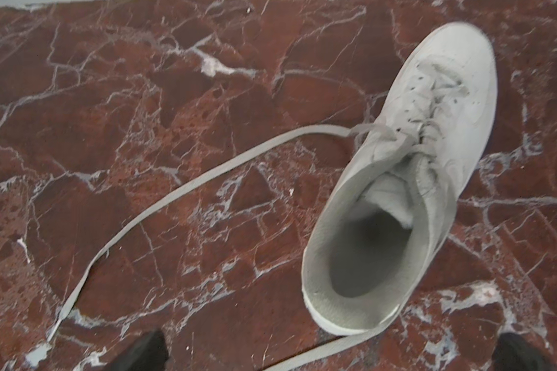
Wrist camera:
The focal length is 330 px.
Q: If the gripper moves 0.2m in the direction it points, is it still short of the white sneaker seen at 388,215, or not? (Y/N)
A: N.
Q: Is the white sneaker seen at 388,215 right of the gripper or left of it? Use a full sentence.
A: For alignment with the white sneaker seen at 388,215, the direction of travel is right.
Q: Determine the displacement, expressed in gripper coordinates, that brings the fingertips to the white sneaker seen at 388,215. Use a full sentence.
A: The hand-frame displacement from the fingertips to the white sneaker seen at 388,215 is 0.052m to the right, 0.067m down and 0.151m forward.
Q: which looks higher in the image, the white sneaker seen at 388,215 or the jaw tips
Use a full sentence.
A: In the image, the white sneaker seen at 388,215 appears higher than the jaw tips.
